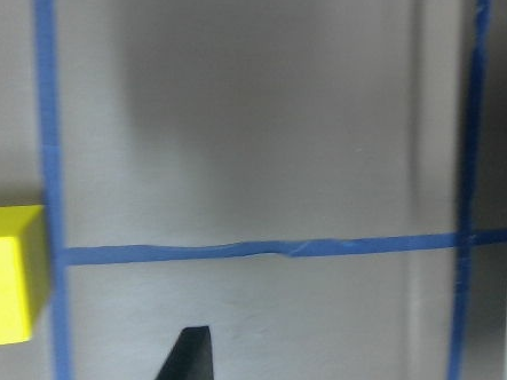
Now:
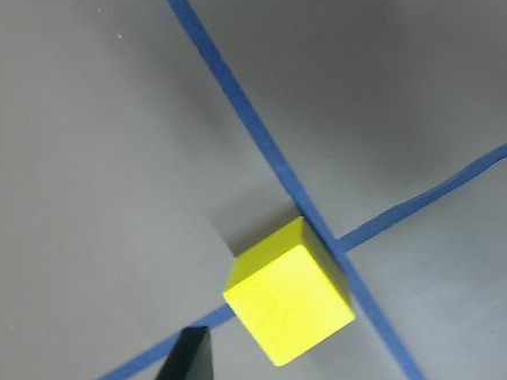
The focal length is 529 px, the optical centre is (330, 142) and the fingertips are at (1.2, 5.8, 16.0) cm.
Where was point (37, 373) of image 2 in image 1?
out of view
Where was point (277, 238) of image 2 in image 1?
[0, 215]
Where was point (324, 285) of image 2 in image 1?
[15, 291]
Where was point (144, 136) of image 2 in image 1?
out of view
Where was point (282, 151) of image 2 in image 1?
[62, 131]
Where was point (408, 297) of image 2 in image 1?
[107, 338]
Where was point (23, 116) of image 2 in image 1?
out of view
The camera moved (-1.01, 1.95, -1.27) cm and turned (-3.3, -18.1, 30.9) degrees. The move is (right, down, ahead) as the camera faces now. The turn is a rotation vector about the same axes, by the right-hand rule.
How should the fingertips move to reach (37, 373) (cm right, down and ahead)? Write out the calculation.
Match in image 1: out of view, so can't triangulate
Depth ≈ 32.6 cm
Right of the camera = (x - centre x) × depth / focal length = (37 - 330) × 32.6 / 529 = -18.1 cm
Down from the camera = (y - centre y) × depth / focal length = (373 - 142) × 32.6 / 529 = 14.2 cm
Offset = (right, down, depth) - fingertips = (-18.1, 14.2, 32.6) - (1.2, 5.8, 16.0) = (-19.3, 8.4, 16.6) cm
Would the fingertips close on that exact spot? no
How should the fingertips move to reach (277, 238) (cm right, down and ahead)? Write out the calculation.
Match in image 1: (0, 215)
Lens distortion: small
Corrected for the turn = (0, 215) rotated by (3.3, 18.1, -30.9) degrees = (258, 277)
Parallax in y = 277 - 238 = 39 px
Pixels from centre = 277 - 142 = 135 px
Depth = (focal length × move down - pixels from centre × move ahead) / parallax = (529 × 1.95 - 135 × (-1.27)) / 39 = (1031.55 - (-171.45)) / 39 = 1203 / 39 = 30.8 cm
Right of the camera = (x - centre x) × depth / focal length = (277 - 330) × 30.8 / 529 = -3.1 cm
Down from the camera = (y - centre y) × depth / focal length = (238 - 142) × 30.8 / 529 = 5.6 cm
Offset = (right, down, depth) - fingertips = (-3.1, 5.6, 30.8) - (1.2, 5.8, 16.0) = (-4.3, -0.2, 14.8) cm
Would the fingertips close on that exact spot? no
